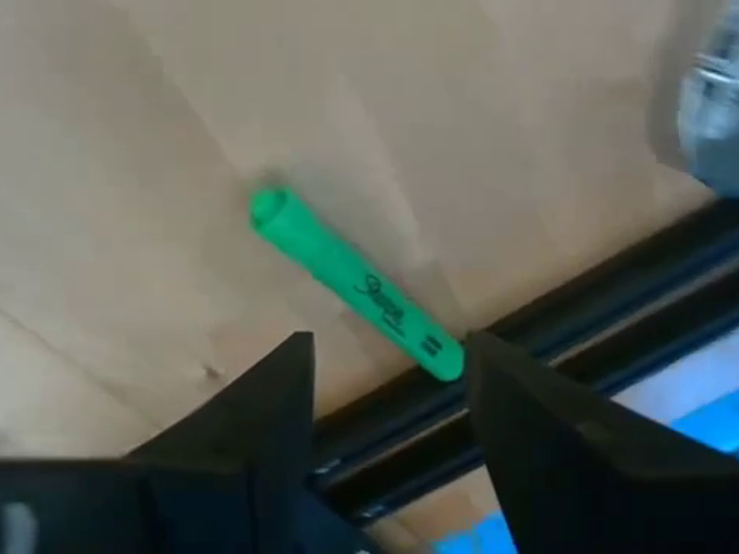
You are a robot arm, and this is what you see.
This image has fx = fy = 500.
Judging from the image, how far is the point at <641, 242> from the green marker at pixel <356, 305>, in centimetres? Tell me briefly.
Looks like 14.3 centimetres.
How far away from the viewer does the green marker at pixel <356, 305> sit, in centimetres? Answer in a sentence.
It's 19.8 centimetres away.
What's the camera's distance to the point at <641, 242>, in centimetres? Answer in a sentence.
The point at <641, 242> sits about 24.3 centimetres away.
